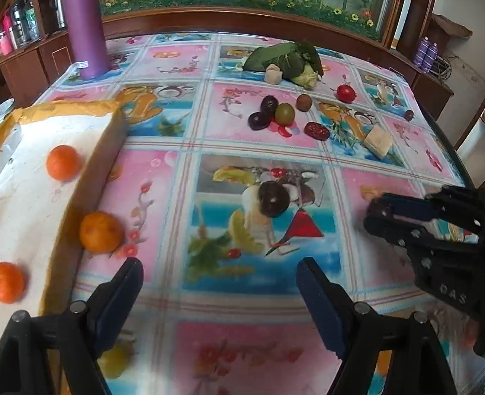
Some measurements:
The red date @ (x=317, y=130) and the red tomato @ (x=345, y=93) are 13.5 centimetres apart.
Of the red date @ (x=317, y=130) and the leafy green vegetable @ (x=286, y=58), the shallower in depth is the red date.
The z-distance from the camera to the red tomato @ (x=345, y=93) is 30.8 centimetres.
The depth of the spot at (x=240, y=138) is 23.5 centimetres.
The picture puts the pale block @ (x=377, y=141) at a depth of 24.1 centimetres.
